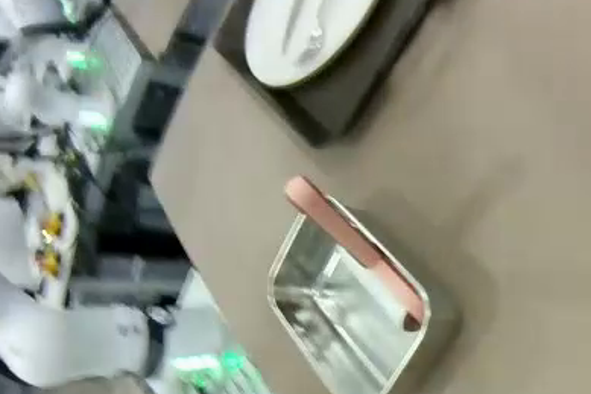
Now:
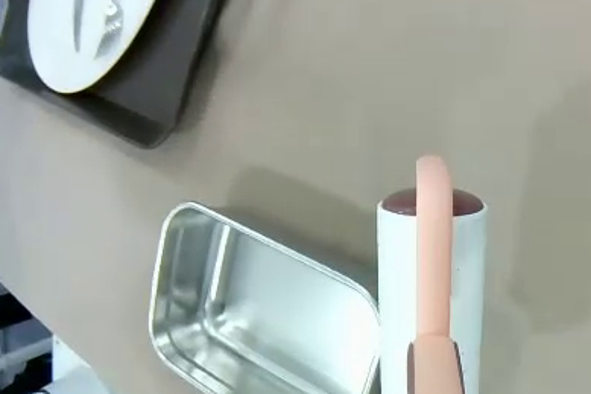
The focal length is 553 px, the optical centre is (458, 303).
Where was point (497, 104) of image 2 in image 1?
[567, 189]
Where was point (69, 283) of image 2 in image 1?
[221, 229]
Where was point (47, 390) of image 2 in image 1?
[171, 312]
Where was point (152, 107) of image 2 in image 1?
[328, 117]
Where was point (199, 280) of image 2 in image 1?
[321, 258]
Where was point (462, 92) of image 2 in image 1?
[545, 174]
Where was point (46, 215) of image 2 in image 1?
[221, 171]
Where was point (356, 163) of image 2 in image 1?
[457, 206]
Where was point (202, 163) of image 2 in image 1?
[351, 173]
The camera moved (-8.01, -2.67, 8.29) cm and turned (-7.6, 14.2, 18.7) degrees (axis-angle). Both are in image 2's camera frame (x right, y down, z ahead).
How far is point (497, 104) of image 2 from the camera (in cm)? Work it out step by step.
Match in image 1: (567, 189)
Lens distortion: too large to triangulate
Estimated depth ~ 31.3 cm
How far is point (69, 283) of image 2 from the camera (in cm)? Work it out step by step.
Match in image 1: (221, 229)
Lens distortion: too large to triangulate
Estimated depth ~ 48.1 cm
